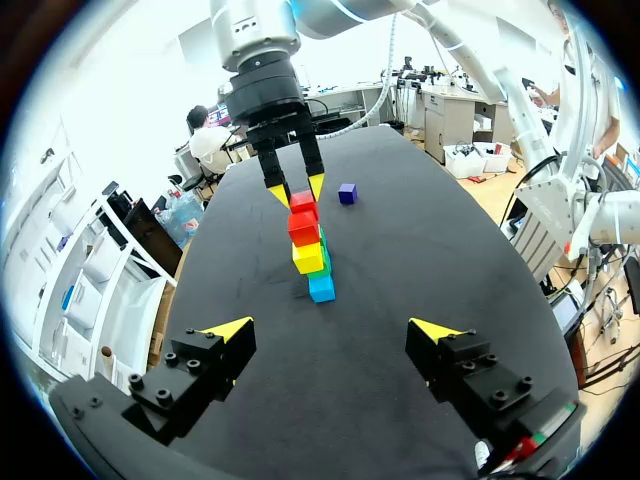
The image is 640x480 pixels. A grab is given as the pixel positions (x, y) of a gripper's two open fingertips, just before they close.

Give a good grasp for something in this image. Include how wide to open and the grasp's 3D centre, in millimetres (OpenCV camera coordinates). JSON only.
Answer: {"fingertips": [[337, 196], [360, 197]], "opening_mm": 51, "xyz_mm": [41, -101, 440]}

